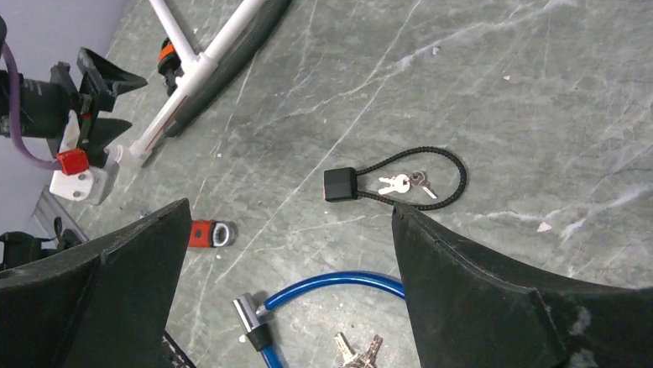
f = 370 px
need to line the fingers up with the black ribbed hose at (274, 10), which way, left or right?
left
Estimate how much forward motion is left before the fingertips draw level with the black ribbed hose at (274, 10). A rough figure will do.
16 in
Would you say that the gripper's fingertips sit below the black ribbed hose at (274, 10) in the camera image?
yes
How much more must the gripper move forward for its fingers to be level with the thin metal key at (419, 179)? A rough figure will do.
5 in
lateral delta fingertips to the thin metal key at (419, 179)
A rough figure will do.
right: 5 in
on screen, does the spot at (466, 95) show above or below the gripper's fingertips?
above
